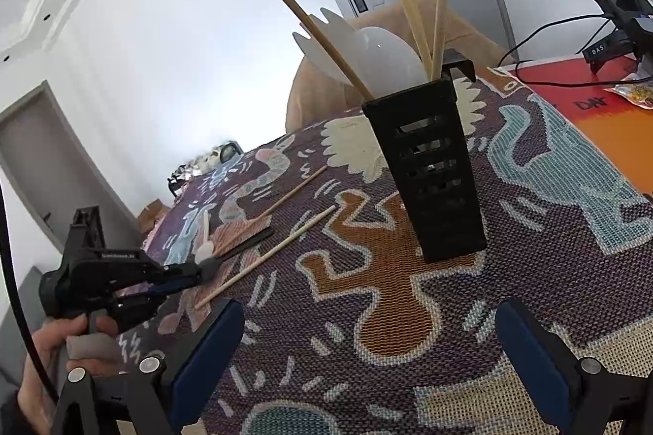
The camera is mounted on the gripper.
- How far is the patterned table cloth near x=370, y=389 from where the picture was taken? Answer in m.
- around 0.155 m
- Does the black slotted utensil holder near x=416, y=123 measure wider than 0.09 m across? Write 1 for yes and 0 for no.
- 0
